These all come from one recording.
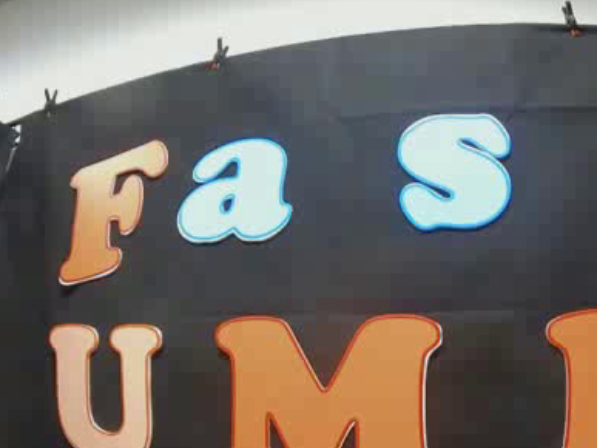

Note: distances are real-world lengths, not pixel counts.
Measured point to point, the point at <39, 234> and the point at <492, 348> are 0.961 m apart.
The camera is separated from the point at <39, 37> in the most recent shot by 1.556 m.
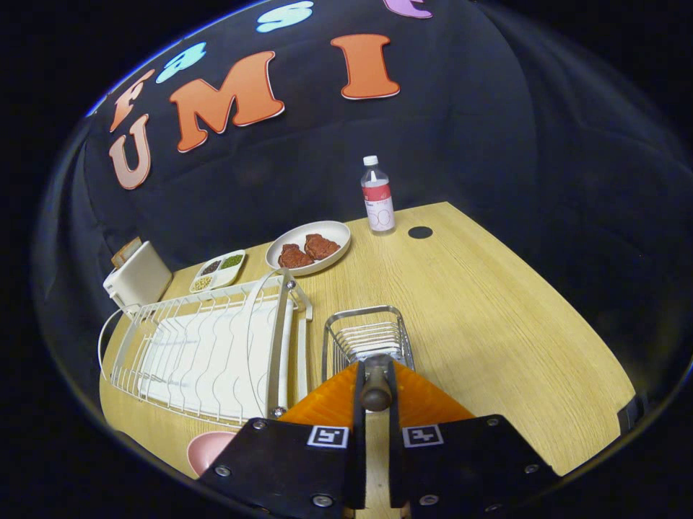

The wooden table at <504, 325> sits 0.236 m from the camera.
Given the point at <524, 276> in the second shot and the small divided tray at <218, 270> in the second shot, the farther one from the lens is the small divided tray at <218, 270> in the second shot.
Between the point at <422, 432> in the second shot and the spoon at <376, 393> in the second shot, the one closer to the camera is the point at <422, 432> in the second shot.
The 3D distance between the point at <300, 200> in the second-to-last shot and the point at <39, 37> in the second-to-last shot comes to 1.418 m.
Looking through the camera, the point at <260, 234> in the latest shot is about 0.680 m away.
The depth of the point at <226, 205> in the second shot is 0.617 m.
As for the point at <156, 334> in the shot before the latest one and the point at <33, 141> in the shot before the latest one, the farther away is the point at <33, 141> in the shot before the latest one.
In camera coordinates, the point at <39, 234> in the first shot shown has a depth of 1.039 m.
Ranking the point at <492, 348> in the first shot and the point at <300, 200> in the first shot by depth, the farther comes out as the point at <300, 200> in the first shot.
